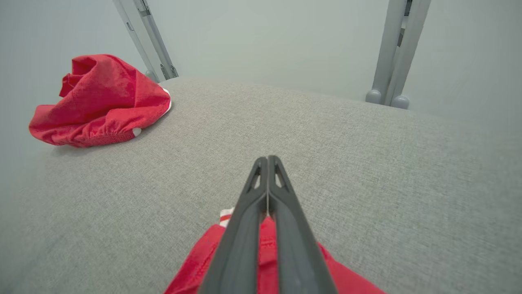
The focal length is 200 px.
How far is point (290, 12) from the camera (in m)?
0.584
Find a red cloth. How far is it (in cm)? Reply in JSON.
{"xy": [115, 102], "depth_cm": 31.3}
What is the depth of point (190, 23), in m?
0.836
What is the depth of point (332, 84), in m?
0.645
